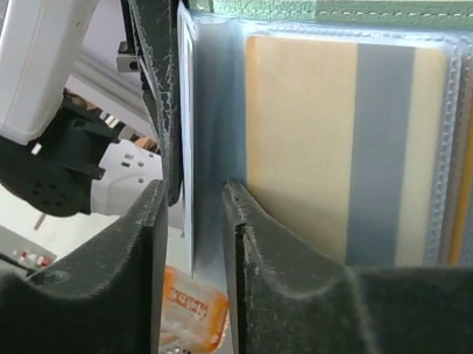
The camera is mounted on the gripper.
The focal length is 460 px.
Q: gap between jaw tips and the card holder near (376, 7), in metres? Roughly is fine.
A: 0.08 metres
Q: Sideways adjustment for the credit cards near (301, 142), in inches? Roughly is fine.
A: 1 inch right
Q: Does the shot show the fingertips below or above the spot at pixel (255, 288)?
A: above
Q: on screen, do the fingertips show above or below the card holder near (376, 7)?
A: below
